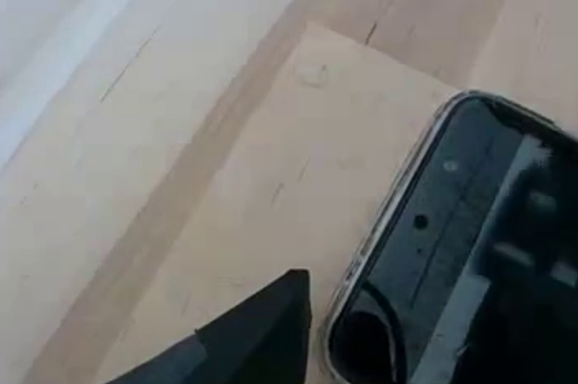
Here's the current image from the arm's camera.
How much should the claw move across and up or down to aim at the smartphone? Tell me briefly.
Go 2.4 centimeters to the right and 1.8 centimeters up.

